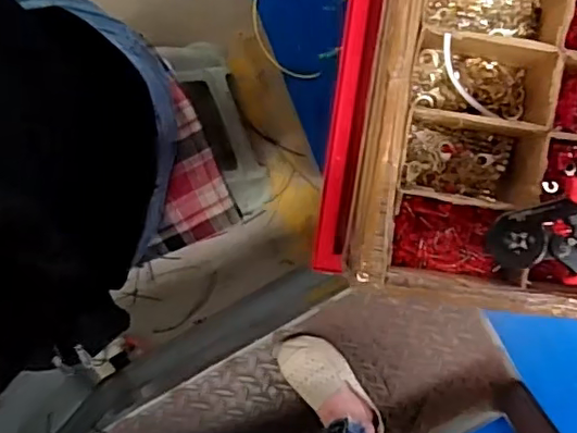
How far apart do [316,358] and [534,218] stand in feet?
1.912

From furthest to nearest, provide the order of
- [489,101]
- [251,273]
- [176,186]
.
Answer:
[251,273], [176,186], [489,101]

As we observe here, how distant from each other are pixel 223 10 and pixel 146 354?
0.779m

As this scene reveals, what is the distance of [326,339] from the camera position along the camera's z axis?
986 millimetres

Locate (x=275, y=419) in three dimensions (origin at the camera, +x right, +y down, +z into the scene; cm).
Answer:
(-1.5, 33.5, 102.7)

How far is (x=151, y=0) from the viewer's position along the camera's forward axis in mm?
1370

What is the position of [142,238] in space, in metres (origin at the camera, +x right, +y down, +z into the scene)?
(-0.192, 0.032, 0.886)

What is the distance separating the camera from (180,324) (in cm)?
145.0

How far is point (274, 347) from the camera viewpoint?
99.4cm

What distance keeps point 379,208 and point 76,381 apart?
3.749 ft

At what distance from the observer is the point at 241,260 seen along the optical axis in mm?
1453

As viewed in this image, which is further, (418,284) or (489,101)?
(489,101)

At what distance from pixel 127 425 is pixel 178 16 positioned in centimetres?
84.3

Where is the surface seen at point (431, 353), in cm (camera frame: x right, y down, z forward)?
(23.0, 21.6, 94.6)

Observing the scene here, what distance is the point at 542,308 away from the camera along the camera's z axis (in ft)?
1.426

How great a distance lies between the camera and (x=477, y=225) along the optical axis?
18.49 inches

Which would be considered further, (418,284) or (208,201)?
(208,201)

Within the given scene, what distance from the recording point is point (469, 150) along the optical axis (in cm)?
49.5

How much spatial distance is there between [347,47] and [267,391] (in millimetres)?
652

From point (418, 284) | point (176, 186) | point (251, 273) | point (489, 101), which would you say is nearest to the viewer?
point (418, 284)

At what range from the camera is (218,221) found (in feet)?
3.272

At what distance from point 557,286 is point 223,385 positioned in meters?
0.676

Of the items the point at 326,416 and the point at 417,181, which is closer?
the point at 417,181
